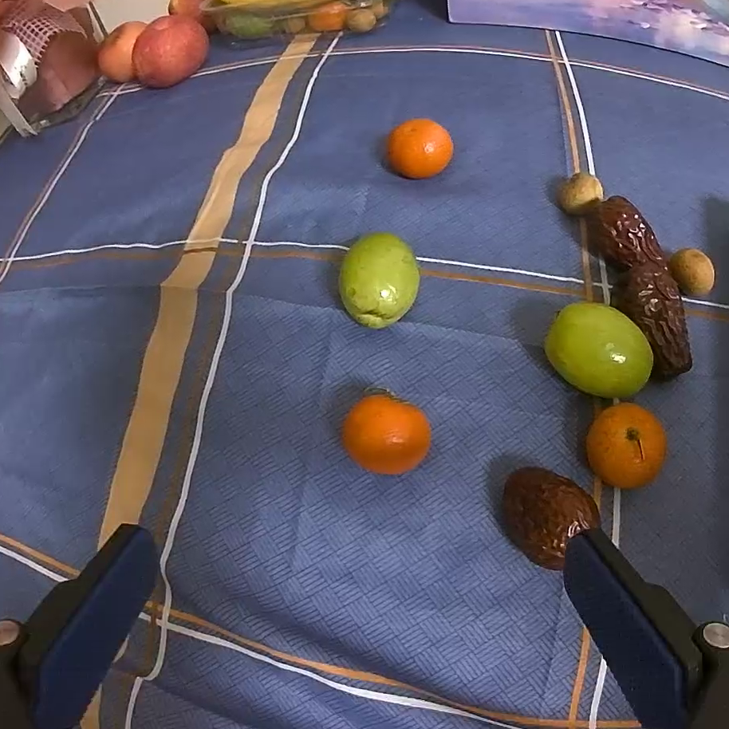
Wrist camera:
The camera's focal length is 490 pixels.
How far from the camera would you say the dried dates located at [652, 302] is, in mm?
192mm
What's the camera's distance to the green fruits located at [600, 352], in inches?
7.3in
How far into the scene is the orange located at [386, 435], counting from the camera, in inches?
7.4in
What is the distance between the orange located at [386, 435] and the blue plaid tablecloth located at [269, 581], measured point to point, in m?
0.084m
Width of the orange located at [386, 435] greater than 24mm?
yep
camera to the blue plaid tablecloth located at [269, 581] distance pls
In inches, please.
7.9in
